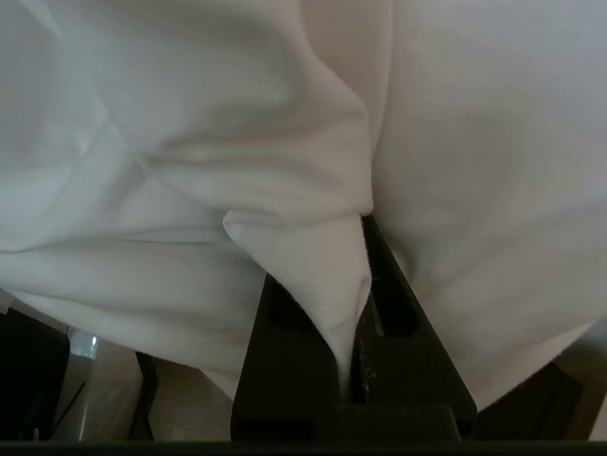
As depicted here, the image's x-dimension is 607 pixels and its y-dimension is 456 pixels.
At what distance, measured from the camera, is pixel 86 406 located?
1.535 feet

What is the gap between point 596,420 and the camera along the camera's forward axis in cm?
30.6

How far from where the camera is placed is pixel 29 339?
0.466 metres

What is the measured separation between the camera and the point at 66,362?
0.471m

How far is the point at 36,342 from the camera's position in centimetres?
46.7

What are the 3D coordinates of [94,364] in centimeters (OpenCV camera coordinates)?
(-24.9, 16.2, 47.6)

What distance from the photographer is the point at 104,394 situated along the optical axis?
0.474 m

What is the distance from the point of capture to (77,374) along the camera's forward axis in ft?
1.547

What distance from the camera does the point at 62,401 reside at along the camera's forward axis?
1.528 ft

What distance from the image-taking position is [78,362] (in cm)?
47.4
